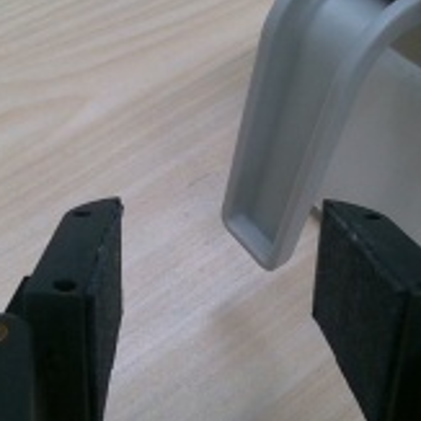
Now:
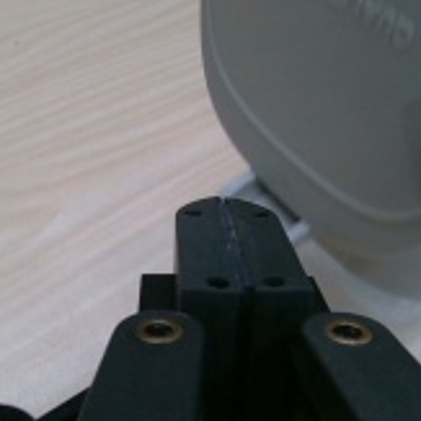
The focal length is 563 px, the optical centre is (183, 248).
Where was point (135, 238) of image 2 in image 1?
[176, 123]
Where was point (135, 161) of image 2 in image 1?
[171, 45]
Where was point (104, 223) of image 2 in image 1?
[141, 109]
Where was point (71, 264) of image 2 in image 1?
[105, 152]
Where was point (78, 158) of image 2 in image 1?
[107, 45]
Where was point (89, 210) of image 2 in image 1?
[122, 96]
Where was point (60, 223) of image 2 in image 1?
[91, 110]
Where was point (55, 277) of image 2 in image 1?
[88, 166]
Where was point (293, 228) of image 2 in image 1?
[394, 13]
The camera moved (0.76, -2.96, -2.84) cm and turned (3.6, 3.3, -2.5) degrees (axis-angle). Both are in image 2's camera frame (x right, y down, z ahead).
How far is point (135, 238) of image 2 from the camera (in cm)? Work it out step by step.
Same point in image 1: (176, 123)
Lens distortion: small
With the camera's turn undone = (176, 123) rotated by (-3.6, -3.3, 2.5) degrees = (148, 159)
Parallax in y = 159 - 238 = -79 px
Pixels from centre = 159 - 248 = -89 px
Depth = (focal length · move down - pixels from centre · move ahead) / parallax = (563 · (-2.96) - (-89) · (-2.84)) / (-79) = (-1666.48 - 252.76) / (-79) = -1919.24 / (-79) = 24.3 cm
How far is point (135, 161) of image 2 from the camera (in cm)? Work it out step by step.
Same point in image 1: (171, 45)
Lens distortion: small
With the camera's turn undone = (171, 45) rotated by (-3.6, -3.3, 2.5) degrees = (147, 83)
Parallax in y = 83 - 161 = -78 px
Pixels from centre = 83 - 248 = -165 px
Depth = (focal length · move down - pixels from centre · move ahead) / parallax = (563 · (-2.96) - (-165) · (-2.84)) / (-78) = (-1666.48 - 468.6) / (-78) = -2135.08 / (-78) = 27.4 cm
